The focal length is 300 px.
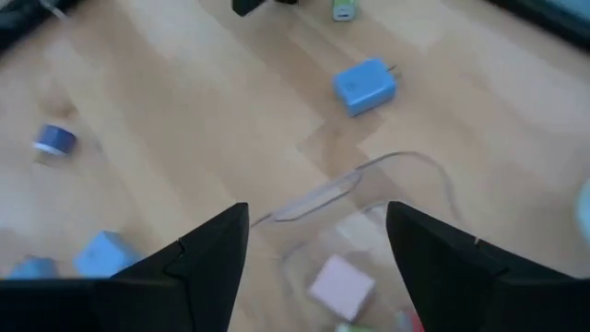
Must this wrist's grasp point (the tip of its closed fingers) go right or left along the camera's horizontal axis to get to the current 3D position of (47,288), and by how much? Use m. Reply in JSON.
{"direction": "left", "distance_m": 0.040}

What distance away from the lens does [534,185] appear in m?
0.284

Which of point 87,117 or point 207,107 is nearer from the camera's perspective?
point 207,107

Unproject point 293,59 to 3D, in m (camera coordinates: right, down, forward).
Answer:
(0.000, -0.135, 0.386)

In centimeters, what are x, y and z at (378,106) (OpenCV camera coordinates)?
(9.7, -6.6, 34.2)

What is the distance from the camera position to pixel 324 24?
394 millimetres

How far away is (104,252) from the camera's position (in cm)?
32.0

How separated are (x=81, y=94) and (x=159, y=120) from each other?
0.491 feet

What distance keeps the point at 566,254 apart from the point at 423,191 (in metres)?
0.127

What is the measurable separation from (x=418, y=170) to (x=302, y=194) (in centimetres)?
12.3

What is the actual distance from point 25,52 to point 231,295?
0.632 metres

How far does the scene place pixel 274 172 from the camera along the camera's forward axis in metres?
0.341

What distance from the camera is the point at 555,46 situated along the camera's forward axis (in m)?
0.323

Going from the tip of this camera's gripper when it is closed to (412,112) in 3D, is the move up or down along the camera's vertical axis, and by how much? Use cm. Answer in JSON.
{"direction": "up", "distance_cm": 7.7}

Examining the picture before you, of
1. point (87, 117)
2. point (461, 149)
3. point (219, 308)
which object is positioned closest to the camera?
point (219, 308)

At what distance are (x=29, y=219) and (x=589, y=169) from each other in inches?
24.97

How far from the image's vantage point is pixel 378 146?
1.074 feet

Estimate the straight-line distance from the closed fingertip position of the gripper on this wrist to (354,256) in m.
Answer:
0.207

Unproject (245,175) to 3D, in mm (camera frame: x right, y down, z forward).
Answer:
(-55, 13, 347)

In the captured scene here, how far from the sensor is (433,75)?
34.1 centimetres

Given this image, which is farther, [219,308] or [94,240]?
[94,240]

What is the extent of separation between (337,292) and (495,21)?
0.352 m

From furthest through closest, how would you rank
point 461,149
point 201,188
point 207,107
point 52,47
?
point 52,47 > point 207,107 > point 201,188 > point 461,149

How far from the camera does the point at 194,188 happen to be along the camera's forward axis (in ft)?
1.164

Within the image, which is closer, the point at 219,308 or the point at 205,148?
the point at 219,308

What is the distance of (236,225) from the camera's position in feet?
0.287

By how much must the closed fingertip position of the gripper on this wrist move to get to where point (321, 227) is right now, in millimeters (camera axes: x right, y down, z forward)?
(18, 47, 203)
